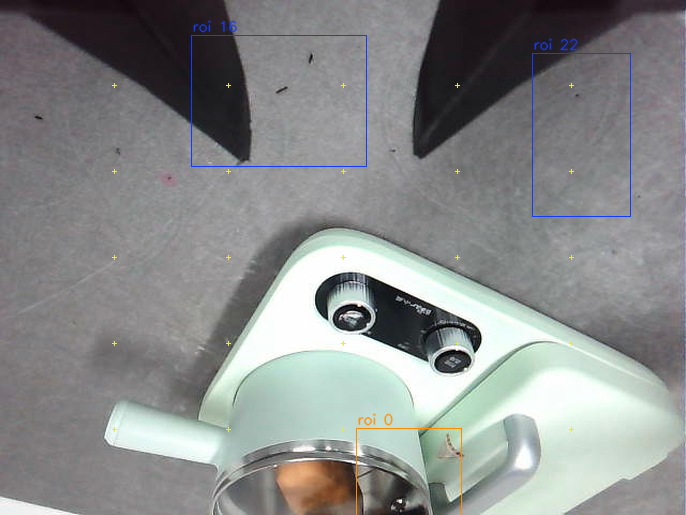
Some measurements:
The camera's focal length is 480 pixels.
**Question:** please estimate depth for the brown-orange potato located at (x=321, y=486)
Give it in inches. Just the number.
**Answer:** 13.7

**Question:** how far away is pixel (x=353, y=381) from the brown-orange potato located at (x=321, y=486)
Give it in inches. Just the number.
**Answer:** 3.0

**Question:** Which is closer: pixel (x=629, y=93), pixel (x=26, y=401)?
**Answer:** pixel (x=629, y=93)

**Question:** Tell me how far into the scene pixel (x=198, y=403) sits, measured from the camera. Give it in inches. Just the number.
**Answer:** 19.7

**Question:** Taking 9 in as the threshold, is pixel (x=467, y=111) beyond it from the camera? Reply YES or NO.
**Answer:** NO

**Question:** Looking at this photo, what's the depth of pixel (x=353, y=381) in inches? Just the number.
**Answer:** 14.1

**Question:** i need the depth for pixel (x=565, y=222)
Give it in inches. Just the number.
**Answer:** 14.6

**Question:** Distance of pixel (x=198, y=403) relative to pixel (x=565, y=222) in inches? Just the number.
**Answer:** 15.1

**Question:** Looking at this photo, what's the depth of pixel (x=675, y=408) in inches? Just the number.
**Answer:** 15.1

